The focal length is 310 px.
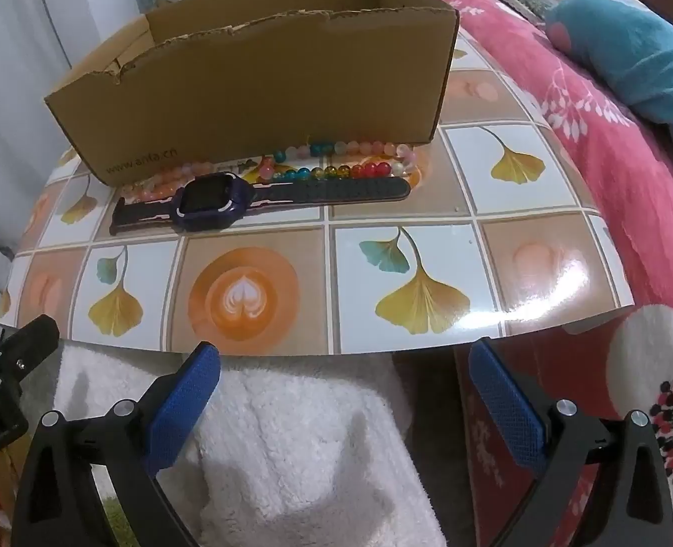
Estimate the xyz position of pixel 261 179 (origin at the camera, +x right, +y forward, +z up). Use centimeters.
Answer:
(-5.4, 21.0, 6.8)

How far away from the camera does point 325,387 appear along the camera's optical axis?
177mm

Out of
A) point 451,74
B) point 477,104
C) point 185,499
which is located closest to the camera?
point 185,499

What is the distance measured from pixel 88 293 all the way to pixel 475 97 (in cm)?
38.0

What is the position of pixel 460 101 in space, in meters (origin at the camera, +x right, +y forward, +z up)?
(0.119, 0.245, 0.165)

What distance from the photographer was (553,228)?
0.18 m

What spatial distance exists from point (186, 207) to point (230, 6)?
28.4cm

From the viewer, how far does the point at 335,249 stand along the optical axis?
0.18m

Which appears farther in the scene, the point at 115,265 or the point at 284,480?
the point at 115,265

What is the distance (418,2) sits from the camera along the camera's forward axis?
0.530 ft

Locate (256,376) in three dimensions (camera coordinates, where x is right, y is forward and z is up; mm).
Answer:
(-46, 169, -60)

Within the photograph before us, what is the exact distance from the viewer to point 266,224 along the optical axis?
194mm

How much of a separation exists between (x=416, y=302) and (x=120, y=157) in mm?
249

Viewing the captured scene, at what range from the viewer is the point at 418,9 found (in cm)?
12.2

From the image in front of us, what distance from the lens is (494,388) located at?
87 millimetres

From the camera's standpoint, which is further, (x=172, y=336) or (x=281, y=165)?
(x=281, y=165)

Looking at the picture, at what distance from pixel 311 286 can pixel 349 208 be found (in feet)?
0.20

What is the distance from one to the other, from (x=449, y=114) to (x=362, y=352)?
0.729 feet

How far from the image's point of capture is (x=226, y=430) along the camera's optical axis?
15.6 cm

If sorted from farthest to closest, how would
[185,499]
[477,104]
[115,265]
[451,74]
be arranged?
[451,74], [477,104], [115,265], [185,499]

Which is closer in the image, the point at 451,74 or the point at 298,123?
the point at 298,123

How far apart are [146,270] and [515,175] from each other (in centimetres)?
27.9

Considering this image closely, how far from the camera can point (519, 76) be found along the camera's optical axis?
0.29 m
